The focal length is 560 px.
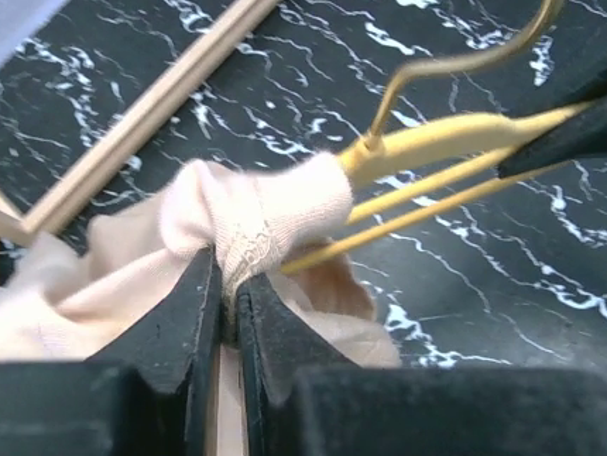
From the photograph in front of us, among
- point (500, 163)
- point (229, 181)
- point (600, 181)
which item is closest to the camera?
point (229, 181)

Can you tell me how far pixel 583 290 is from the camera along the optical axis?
45.6cm

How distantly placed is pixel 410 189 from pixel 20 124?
444 millimetres

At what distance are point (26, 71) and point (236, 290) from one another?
1.693 feet

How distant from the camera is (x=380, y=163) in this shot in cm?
15.6

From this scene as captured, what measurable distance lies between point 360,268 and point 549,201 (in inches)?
6.44

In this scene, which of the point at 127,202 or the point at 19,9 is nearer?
the point at 127,202

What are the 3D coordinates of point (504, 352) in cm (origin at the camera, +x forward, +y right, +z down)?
(44.6, 15.1, 9.4)

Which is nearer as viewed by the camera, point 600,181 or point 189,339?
point 189,339

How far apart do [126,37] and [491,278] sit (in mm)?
409

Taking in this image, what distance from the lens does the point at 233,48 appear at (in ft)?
1.718

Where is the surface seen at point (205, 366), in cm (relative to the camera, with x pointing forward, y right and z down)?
(7.7, -1.4, 1.9)

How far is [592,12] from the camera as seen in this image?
520 mm

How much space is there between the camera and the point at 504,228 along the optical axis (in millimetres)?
471

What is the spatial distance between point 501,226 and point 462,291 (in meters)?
0.064

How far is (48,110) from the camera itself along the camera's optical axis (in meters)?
0.518

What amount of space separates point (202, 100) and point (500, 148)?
14.56 inches

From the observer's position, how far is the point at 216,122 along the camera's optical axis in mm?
507

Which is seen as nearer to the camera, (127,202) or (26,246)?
(26,246)

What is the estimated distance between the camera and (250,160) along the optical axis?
495mm

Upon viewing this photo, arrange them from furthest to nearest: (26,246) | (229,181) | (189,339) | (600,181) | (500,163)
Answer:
(600,181) > (26,246) > (500,163) > (229,181) > (189,339)

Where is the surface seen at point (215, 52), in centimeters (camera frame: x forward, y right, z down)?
(50.3, -8.2, -16.3)

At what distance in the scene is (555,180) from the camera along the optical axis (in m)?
0.480
